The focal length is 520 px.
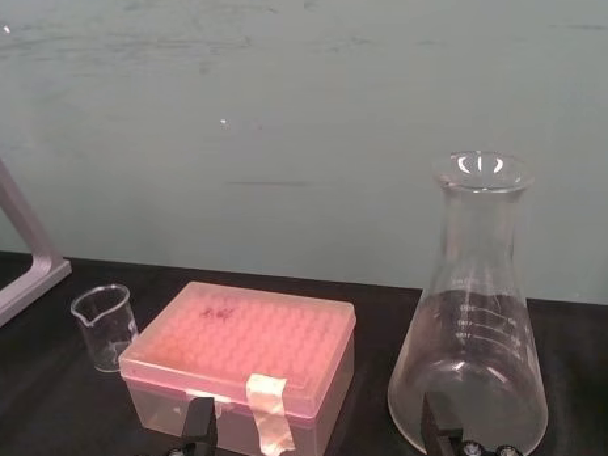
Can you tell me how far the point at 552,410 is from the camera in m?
0.293

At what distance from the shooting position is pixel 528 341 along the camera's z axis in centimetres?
26.2

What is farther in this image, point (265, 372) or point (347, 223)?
point (347, 223)

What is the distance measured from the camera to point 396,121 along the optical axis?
61.6 cm

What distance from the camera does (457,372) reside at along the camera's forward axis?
26.9 cm

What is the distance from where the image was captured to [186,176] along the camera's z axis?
73.7 centimetres

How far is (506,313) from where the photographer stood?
0.249 metres

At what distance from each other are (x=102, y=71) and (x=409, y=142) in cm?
42.1

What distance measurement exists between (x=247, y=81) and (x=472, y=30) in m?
0.268

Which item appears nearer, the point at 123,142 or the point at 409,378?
the point at 409,378

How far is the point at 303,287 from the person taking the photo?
42.3cm

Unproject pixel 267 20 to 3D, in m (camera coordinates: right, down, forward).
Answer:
(-0.042, -0.243, 0.602)

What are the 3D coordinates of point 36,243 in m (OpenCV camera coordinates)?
(-0.236, 0.013, 0.446)

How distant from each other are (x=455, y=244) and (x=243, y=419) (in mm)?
138

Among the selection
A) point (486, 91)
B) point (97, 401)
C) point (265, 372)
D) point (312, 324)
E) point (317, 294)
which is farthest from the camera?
point (486, 91)

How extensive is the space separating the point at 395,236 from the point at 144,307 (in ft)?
1.226

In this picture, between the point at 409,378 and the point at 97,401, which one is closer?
the point at 409,378

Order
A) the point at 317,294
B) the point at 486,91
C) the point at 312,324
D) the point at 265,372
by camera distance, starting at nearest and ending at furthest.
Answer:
the point at 265,372 < the point at 312,324 < the point at 317,294 < the point at 486,91

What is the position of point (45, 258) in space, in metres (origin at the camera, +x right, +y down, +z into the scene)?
(-0.234, 0.028, 0.457)

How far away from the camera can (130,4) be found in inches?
25.20

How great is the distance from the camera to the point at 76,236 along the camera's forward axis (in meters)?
0.857

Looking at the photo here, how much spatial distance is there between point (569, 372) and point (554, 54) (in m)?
0.358

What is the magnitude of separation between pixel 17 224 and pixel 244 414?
0.293m
